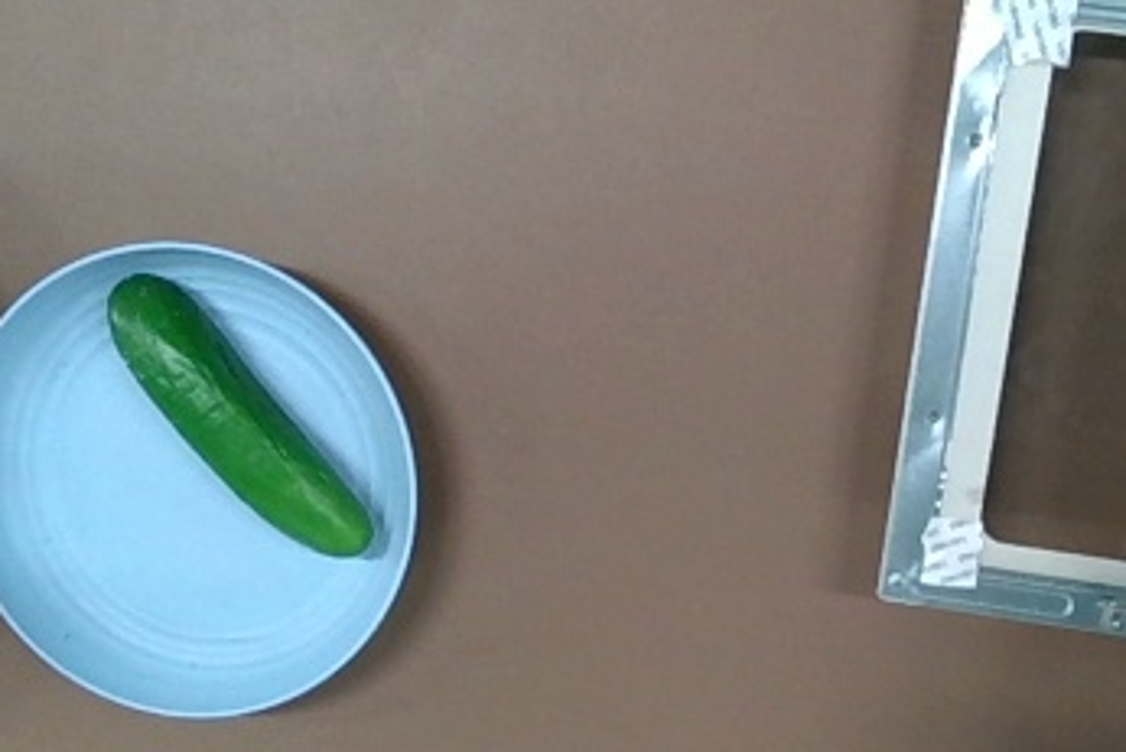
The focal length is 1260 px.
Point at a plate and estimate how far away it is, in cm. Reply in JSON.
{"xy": [118, 558], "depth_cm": 61.5}
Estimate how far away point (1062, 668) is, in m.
0.601
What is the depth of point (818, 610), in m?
0.605
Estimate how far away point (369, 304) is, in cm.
59.8
